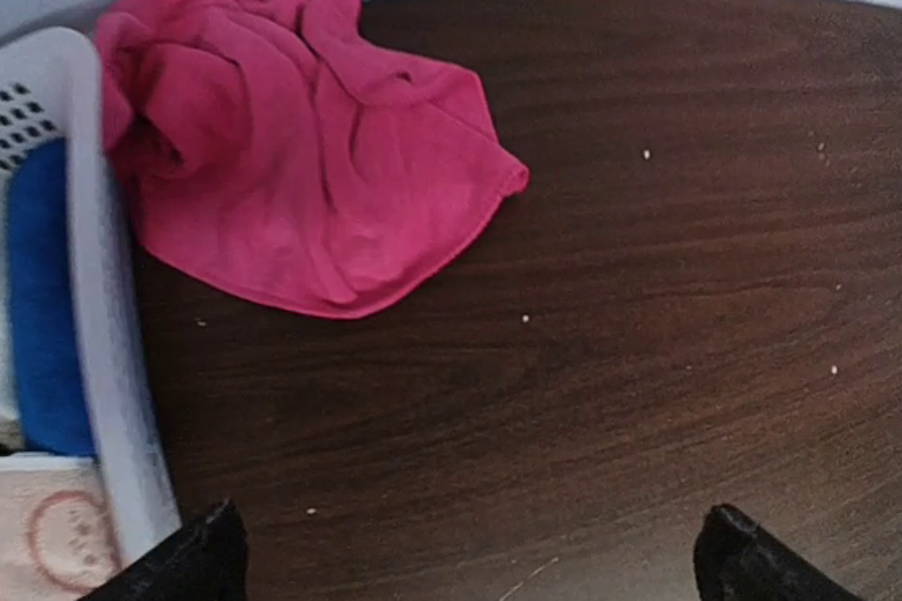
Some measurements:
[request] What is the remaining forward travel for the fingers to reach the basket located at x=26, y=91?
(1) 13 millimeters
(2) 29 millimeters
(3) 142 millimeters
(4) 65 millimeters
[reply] 3
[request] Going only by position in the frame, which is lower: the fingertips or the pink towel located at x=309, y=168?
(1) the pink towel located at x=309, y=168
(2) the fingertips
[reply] 2
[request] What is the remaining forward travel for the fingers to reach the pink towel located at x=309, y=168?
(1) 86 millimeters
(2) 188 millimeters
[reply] 2
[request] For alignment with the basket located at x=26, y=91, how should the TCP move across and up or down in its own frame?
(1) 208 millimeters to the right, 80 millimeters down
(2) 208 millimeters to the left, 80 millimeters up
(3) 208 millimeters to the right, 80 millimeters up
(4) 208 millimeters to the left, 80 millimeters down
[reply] 2
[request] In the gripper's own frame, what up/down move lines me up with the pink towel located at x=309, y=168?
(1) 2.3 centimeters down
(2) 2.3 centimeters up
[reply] 2
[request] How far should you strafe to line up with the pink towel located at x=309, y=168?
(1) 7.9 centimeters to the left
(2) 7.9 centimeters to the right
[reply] 1
